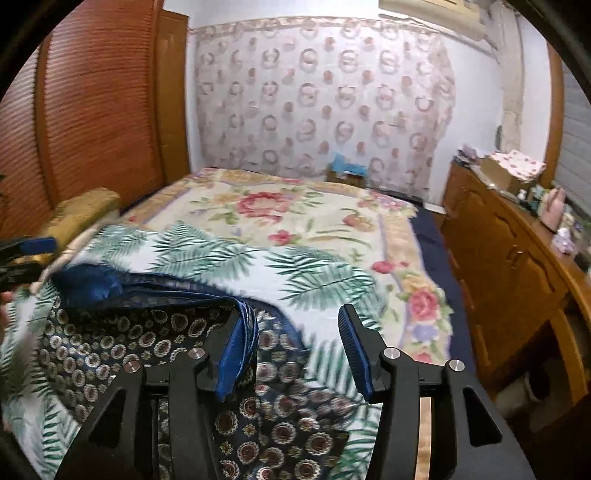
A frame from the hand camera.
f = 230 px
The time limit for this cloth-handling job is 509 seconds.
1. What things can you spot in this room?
I can see a bed, floral and leaf-print covers, a dark patterned cloth, a curtain with ring shapes, wooden cabinets, a small box and black gripper jaws.
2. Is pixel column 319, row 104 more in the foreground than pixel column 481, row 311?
no
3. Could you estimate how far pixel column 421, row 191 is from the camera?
roughly 1753 millimetres
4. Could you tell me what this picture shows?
Black gripper jaws with blue pads reach over a bed covered in floral and leaf-print bedding, with a dark patterned cloth in front and wooden furniture on either side.
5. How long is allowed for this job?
The job has a time limit of 509 seconds.
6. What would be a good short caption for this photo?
Gripper over a bed with patterned fabrics
